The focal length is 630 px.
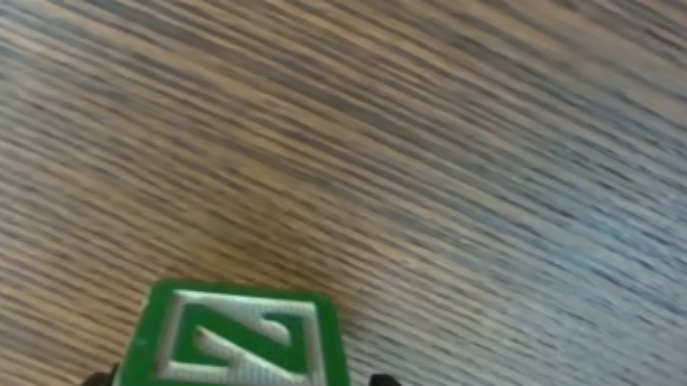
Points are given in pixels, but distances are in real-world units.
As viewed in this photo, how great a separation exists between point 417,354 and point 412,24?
0.182 feet

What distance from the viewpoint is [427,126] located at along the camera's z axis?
98 mm

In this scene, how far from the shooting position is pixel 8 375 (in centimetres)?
10.5

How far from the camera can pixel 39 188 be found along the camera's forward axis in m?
0.094

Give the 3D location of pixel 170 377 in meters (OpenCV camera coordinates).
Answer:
(-0.023, 0.024, 0.080)

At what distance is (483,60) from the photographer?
0.314 feet

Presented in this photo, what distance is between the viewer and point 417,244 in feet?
0.343

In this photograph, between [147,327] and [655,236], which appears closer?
[147,327]

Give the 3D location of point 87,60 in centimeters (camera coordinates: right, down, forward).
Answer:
(-3.8, -2.0, 8.9)

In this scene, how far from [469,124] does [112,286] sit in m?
0.063

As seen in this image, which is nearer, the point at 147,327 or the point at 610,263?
the point at 147,327

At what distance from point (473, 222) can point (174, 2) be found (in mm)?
58

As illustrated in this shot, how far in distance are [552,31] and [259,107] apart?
0.044 metres

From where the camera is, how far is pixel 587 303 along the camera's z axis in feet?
0.367

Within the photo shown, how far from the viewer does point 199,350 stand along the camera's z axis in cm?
8.6

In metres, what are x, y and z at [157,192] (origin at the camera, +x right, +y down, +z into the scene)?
(-0.030, 0.000, 0.097)

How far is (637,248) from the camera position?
0.358 feet

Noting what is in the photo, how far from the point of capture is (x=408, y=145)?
0.324 ft

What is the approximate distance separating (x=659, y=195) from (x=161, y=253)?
79 mm
